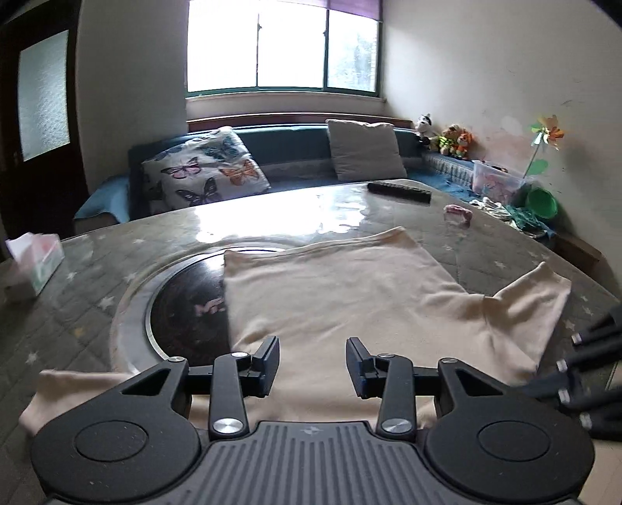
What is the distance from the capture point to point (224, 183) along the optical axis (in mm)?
1457

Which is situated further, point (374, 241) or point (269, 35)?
point (269, 35)

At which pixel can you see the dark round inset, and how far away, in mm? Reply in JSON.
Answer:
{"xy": [187, 307], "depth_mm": 314}

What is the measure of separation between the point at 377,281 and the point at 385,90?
3.159 meters

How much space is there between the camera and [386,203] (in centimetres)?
61.5

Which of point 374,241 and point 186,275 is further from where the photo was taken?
point 374,241

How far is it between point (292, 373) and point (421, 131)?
8.669 feet

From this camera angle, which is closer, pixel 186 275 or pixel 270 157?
pixel 186 275

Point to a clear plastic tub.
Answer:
[496,181]

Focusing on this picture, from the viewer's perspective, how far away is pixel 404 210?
1.908ft

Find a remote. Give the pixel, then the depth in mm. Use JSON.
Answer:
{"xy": [400, 191], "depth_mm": 670}

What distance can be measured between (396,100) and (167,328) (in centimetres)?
312.9

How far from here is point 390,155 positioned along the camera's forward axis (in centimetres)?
202.9

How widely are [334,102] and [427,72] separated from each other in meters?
0.995

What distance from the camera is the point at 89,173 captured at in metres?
1.431

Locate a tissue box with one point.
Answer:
(37, 268)

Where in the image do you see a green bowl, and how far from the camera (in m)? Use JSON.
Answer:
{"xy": [542, 202], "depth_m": 1.437}

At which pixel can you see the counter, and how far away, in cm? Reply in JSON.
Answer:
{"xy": [117, 249], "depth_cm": 41.9}

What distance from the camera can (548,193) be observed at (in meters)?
1.402

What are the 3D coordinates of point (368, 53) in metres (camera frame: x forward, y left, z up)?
(2.468, -0.608, 2.421)

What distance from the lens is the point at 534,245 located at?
481 mm

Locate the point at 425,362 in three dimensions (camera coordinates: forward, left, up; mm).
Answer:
(239, -101, -81)

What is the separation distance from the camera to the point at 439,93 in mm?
2059
